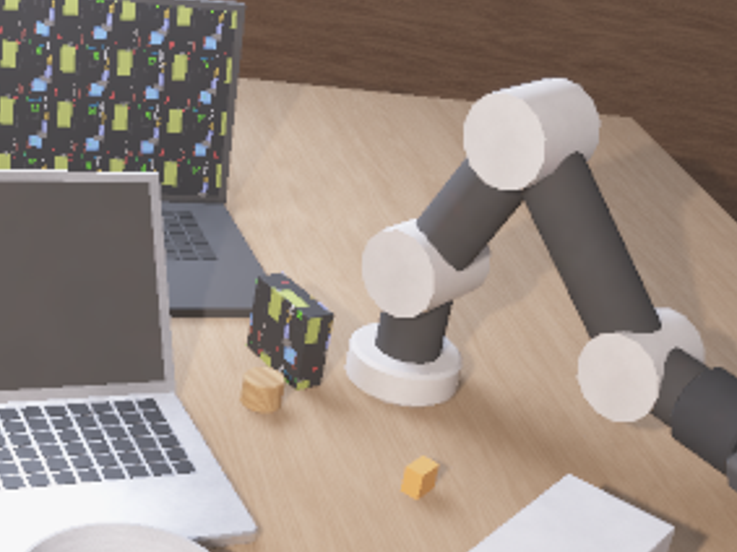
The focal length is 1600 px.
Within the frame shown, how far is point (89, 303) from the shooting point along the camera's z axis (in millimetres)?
1360

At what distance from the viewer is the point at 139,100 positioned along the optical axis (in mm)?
1682

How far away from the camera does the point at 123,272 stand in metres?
1.38

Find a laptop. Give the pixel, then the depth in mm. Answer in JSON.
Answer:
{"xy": [74, 102], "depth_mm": 1660}

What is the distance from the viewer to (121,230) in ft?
4.53

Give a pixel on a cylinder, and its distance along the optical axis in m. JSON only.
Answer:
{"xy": [261, 389], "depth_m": 1.389}

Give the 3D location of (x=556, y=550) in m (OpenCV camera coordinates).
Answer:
(0.133, 0.196, 1.126)

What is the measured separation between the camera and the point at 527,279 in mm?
1755

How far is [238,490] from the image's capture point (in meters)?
1.29

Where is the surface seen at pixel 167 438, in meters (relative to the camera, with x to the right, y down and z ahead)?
(-0.162, 0.132, 1.313)

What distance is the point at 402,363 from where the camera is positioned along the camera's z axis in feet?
4.77

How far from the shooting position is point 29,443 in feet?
4.17
